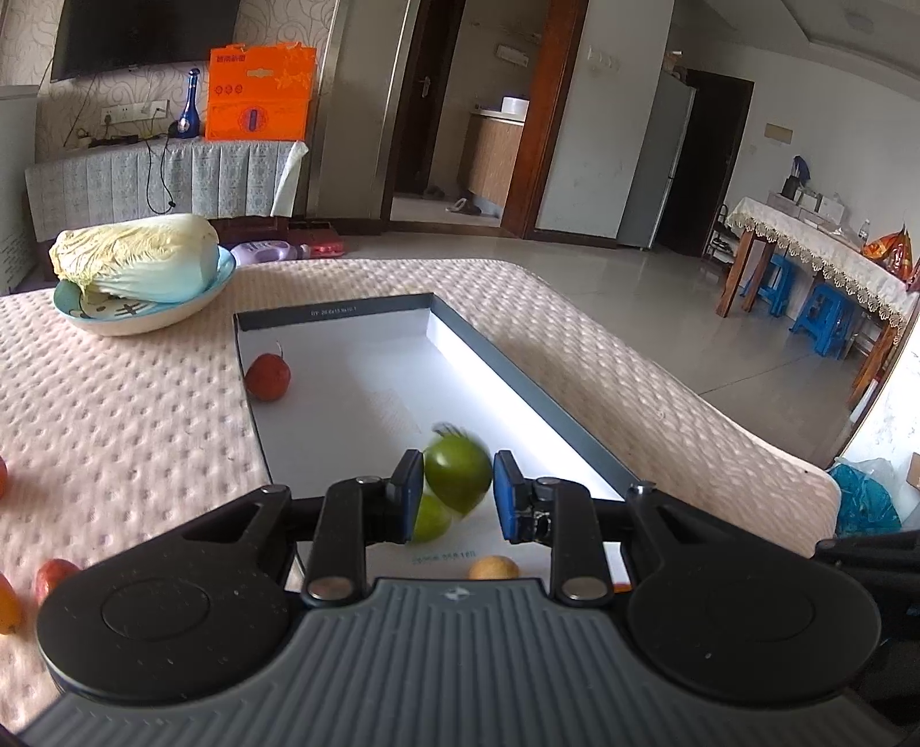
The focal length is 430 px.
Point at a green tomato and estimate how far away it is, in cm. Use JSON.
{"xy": [458, 465], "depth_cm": 14.4}
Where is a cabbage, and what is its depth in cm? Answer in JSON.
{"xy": [161, 258], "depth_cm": 30.8}
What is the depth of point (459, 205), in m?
3.085
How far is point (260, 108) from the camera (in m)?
1.277
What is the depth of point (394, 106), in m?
1.852
